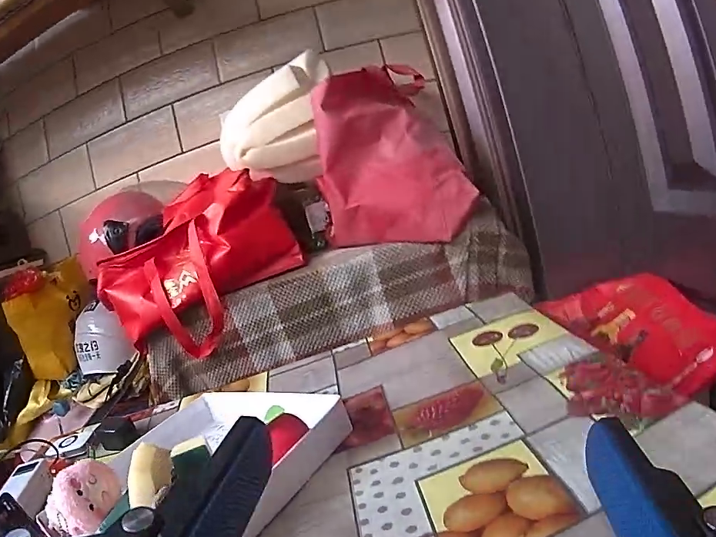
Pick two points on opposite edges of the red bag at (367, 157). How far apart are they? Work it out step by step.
True size ≈ 22.5 cm
Edge pixels: (322, 161), (451, 150)
Size in pixels = sqrt((451 - 322)^2 + (161 - 150)^2) = 129 px
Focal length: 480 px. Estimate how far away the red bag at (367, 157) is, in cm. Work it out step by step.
Depth = focal length * true size / size in pixels = 480 * 22.5 / 129 = 83.7 cm
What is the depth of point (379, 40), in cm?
107.4
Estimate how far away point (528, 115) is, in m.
0.79
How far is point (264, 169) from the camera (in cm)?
87.9
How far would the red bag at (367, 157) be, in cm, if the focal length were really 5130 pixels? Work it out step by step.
Depth = focal length * true size / size in pixels = 5130 * 22.5 / 129 = 894.8 cm
